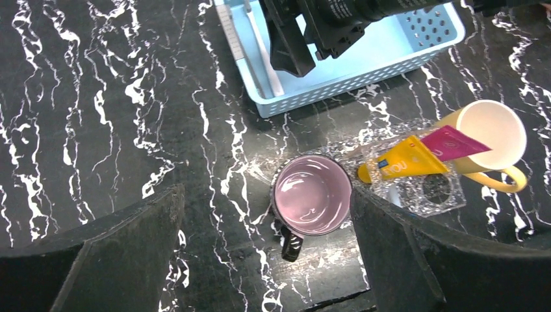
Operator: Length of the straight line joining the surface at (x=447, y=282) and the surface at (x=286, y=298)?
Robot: 34.0 centimeters
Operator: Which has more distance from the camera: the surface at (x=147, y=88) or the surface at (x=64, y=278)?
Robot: The surface at (x=147, y=88)
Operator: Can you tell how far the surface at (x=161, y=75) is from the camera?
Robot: 42.0 centimeters
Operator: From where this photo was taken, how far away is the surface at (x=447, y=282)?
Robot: 6.9 centimeters
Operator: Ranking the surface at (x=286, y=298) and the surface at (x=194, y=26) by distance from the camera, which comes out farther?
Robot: The surface at (x=194, y=26)
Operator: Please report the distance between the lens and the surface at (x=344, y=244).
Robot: 38.7 centimeters
